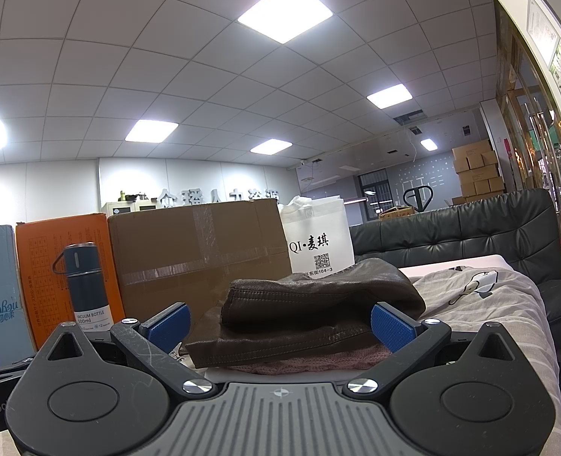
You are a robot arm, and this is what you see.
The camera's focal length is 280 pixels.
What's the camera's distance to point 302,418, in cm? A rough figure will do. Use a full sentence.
In this image, the depth of point 302,418 is roughly 5 centimeters.

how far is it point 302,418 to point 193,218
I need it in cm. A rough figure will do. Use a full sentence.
In the real scene, point 302,418 and point 193,218 are separated by 57 centimeters, point to point.

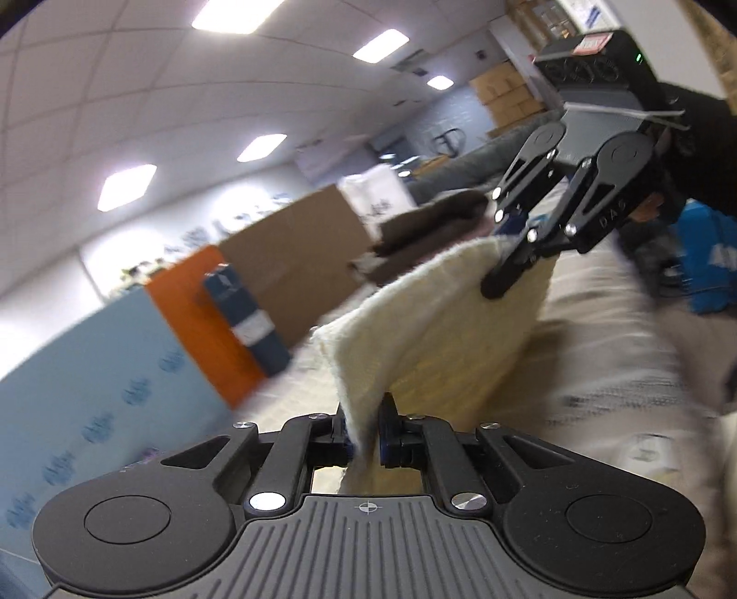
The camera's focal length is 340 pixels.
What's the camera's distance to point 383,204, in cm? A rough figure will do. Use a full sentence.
In this image, the depth of point 383,204 is roughly 102 centimeters.

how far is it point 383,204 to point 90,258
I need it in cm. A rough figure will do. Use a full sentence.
In the real scene, point 383,204 and point 90,258 are separated by 397 centimeters, point to point.

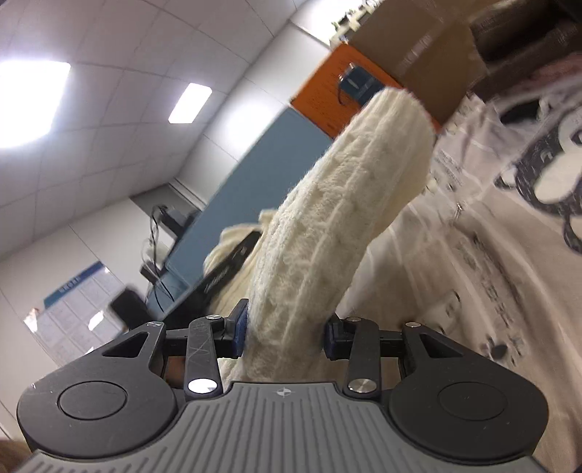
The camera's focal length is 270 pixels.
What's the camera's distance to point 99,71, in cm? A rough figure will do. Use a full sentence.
In this image, the depth of point 99,71 is roughly 143 centimeters.

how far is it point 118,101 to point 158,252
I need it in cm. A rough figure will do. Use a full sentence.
In the real scene, point 118,101 and point 158,252 are separated by 212 centimeters, point to point.

